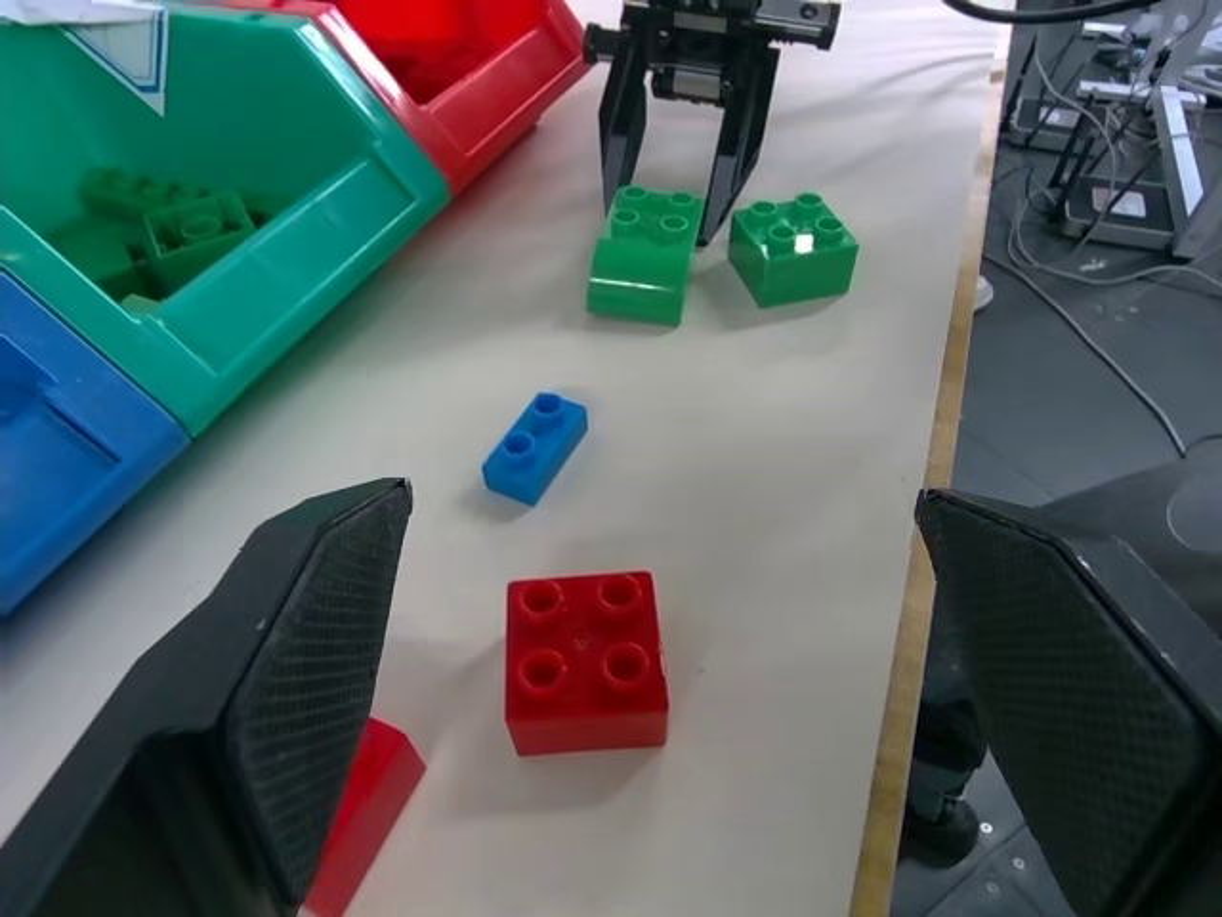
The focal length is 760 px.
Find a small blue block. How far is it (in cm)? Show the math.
Location: (537, 447)
Endpoints: (510, 428), (560, 466)
Apparent size = √((560 − 510)² + (466 − 428)²) = 63 px
Real size ≈ 1.7 cm
Depth = focal length × real size ÷ apparent size = 760 × 1.7 ÷ 63 = 20.5 cm
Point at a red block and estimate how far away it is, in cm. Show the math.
Location: (583, 640)
Endpoints: (578, 577), (590, 749)
Apparent size = √((590 − 578)² + (749 − 577)²) = 172 px
Real size ≈ 3.4 cm
Depth = focal length × real size ÷ apparent size = 760 × 3.4 ÷ 172 = 15.0 cm
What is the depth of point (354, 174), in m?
0.243
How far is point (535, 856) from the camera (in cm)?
13.5
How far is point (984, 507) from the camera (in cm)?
9.1
